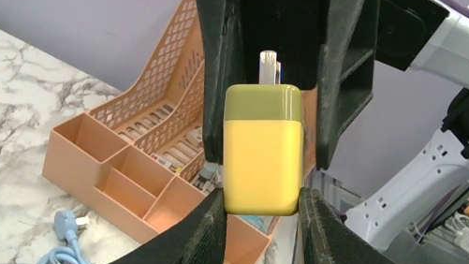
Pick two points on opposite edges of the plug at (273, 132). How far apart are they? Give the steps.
True size ≈ 2.6 cm
Edge pixels: (223, 132), (302, 133)
Size in pixels = √((302 - 223)² + (133 - 132)²) = 79 px
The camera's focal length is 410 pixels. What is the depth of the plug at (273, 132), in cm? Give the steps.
Depth = focal length · true size / size in pixels = 410 · 2.6 / 79 = 13.5 cm
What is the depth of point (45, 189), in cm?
56.2
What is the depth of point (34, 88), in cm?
69.4
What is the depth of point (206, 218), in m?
0.109
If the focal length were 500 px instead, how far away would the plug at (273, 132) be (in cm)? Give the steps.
Depth = focal length · true size / size in pixels = 500 · 2.6 / 79 = 16.5 cm
